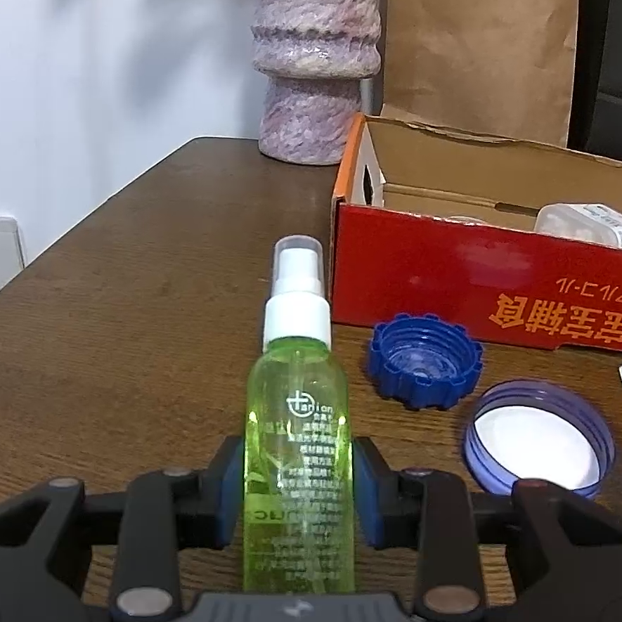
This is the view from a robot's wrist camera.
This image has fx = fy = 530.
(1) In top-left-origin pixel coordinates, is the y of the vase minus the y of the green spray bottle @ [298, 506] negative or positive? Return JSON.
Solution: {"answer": "negative"}
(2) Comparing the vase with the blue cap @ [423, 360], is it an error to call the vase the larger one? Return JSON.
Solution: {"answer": "no"}
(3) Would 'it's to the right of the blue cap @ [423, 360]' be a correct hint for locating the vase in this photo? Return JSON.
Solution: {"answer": "no"}
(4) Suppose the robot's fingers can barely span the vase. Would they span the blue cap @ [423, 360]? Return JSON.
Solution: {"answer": "yes"}
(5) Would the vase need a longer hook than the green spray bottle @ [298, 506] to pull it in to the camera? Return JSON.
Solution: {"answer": "yes"}
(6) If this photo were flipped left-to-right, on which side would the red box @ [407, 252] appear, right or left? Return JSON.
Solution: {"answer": "left"}
